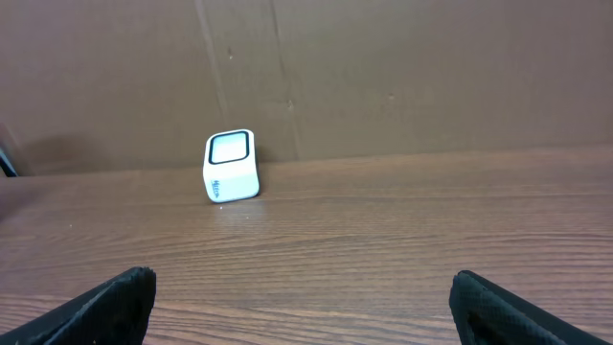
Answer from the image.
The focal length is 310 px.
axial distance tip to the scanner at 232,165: 40 cm
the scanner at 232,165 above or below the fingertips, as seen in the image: above
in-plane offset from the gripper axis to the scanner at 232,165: left 12 cm / down 13 cm
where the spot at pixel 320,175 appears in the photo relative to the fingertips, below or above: above
